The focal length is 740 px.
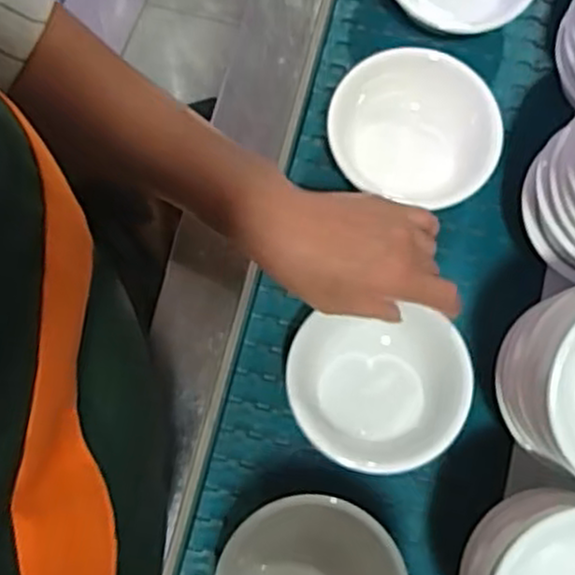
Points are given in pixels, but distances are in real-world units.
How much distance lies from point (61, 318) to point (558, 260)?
327mm

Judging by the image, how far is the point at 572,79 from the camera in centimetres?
48.9

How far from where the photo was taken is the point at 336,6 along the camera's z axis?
56.6 cm

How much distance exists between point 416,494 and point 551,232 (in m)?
0.188

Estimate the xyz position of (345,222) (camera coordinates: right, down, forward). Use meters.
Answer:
(0.032, -0.035, 0.407)

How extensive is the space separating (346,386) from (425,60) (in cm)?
22.6

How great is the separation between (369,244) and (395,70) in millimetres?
168

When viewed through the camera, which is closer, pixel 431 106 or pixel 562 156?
pixel 562 156

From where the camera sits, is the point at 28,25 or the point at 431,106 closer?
the point at 28,25

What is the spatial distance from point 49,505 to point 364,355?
0.888 feet

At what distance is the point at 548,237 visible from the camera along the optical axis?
1.547 ft

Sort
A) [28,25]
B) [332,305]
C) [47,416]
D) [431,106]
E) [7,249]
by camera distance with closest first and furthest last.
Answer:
[7,249] < [47,416] < [28,25] < [332,305] < [431,106]

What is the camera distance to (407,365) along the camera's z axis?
493mm

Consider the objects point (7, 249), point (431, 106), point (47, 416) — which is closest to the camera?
point (7, 249)

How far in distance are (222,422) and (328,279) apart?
0.141 metres

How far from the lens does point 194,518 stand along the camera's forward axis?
46.8cm

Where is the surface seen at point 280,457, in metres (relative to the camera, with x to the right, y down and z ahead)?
(-0.004, 0.112, 0.483)

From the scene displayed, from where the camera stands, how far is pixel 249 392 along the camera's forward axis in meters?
0.491

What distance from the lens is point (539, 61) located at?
0.559 meters

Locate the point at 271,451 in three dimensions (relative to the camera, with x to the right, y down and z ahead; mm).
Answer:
(-11, 108, 484)

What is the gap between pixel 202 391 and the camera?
0.449m

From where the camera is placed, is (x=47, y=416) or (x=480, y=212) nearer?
(x=47, y=416)

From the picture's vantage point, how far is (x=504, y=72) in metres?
0.554
